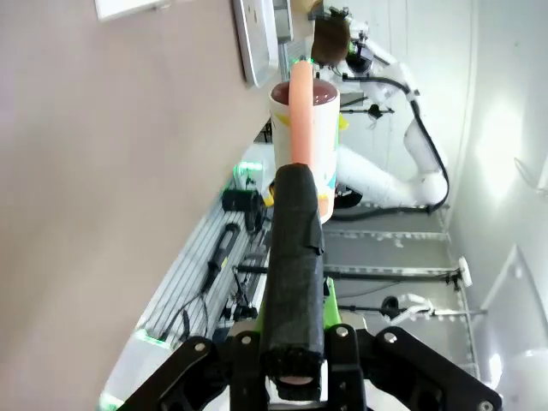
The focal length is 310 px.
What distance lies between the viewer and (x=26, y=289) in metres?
0.20

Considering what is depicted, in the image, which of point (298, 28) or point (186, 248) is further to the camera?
point (298, 28)

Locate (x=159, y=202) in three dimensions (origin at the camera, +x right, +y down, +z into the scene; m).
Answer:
(-0.168, -0.026, 0.408)

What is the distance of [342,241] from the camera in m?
4.23

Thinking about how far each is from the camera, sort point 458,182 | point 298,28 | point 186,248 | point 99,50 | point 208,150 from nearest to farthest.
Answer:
point 99,50 < point 208,150 < point 186,248 < point 298,28 < point 458,182

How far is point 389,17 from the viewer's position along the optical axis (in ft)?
9.52

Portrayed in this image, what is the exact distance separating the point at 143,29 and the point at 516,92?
324.3cm

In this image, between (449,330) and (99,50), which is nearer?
(99,50)

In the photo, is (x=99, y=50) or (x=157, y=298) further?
(x=157, y=298)

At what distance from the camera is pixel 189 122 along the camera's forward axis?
468 millimetres

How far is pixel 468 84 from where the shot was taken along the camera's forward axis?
3178mm

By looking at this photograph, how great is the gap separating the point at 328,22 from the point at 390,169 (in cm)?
370.8

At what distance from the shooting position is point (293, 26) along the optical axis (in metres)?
1.71

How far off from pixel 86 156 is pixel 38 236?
0.10 meters

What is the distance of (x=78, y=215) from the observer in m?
0.26

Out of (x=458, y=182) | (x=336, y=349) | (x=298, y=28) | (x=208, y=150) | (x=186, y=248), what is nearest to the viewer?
(x=336, y=349)

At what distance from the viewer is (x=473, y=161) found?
3.44 m

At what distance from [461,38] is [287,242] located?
4.13 metres

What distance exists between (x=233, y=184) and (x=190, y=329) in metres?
0.50

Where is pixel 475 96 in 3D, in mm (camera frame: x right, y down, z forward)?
(2516, -1608, 3197)

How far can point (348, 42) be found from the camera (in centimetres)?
74.4

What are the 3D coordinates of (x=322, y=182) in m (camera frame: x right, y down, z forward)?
(0.027, -0.025, 0.196)

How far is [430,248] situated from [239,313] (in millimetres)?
3721
